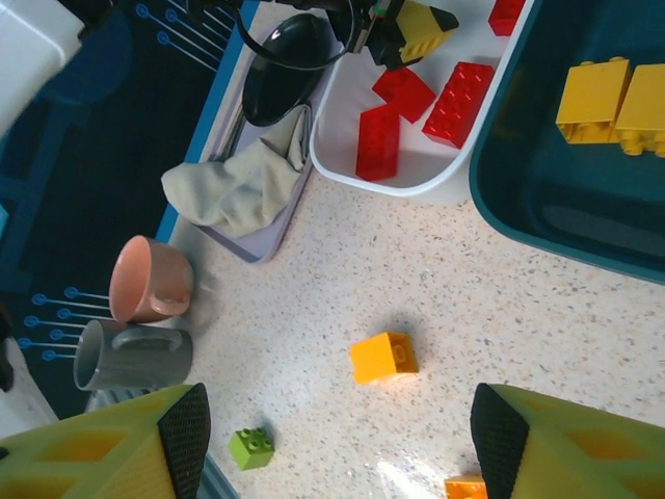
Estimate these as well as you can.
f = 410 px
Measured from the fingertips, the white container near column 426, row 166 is 29 centimeters away.
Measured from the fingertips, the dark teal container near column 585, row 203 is 24 centimeters away.
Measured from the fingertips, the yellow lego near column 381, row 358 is 22 centimeters away.
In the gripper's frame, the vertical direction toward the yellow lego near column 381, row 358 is down.
